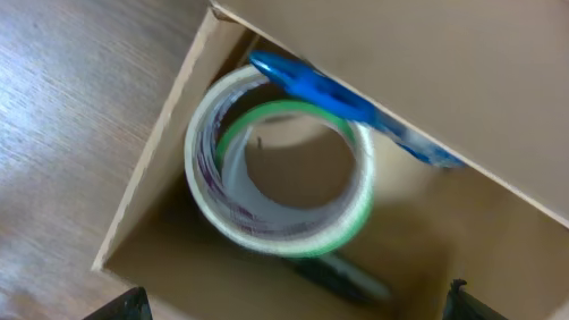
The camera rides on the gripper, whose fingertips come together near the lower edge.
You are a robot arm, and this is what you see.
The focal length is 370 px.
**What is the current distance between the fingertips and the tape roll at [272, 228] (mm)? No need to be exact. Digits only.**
101

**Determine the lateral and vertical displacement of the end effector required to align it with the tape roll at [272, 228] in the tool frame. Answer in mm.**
left: 14, down: 37

